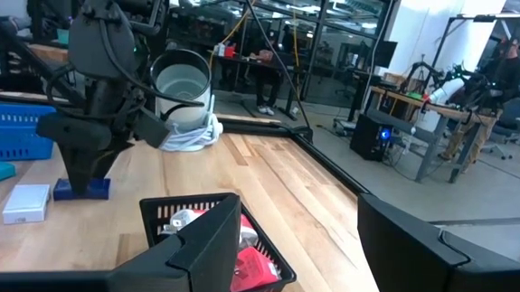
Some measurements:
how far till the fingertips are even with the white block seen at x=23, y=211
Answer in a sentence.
Measured along the approach axis, the fingertips are short of the white block seen at x=23, y=211 by 7.3 in.
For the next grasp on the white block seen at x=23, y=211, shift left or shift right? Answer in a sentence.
Measured against the claw, the white block seen at x=23, y=211 lies left.
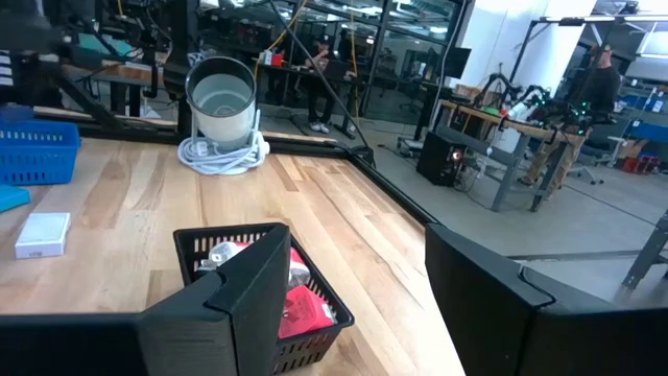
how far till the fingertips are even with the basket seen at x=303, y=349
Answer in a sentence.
Measured along the approach axis, the fingertips are short of the basket seen at x=303, y=349 by 3.9 in.
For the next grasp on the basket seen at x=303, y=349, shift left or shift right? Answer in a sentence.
Measured against the claw, the basket seen at x=303, y=349 lies left.
